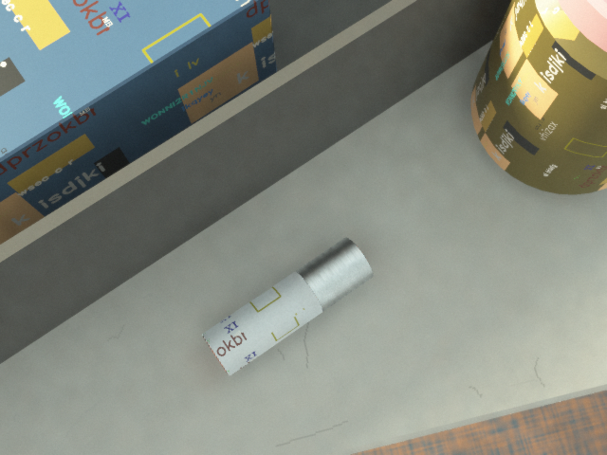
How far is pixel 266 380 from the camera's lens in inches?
10.79

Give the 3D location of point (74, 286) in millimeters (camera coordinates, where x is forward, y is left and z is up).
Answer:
(258, 80, -21)

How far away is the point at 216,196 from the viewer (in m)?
0.271

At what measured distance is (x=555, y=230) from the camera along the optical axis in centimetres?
29.3

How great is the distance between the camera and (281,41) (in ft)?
1.036

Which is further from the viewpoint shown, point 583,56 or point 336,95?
point 336,95

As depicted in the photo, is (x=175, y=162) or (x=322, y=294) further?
(x=322, y=294)

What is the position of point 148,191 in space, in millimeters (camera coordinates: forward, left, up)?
(231, 49, 11)

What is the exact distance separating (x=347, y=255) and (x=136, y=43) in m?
0.104

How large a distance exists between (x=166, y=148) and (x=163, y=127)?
0.055 meters

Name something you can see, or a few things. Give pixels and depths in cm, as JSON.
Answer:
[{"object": "battery", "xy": [288, 305], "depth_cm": 26.4}]

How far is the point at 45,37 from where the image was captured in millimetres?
240

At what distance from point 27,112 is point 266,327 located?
10.7cm

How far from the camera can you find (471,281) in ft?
0.940

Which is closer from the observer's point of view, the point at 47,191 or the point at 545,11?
the point at 545,11

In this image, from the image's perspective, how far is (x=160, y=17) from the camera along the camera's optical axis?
24.1 cm

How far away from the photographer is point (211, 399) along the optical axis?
10.70 inches

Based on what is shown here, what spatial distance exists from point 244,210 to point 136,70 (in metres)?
0.079
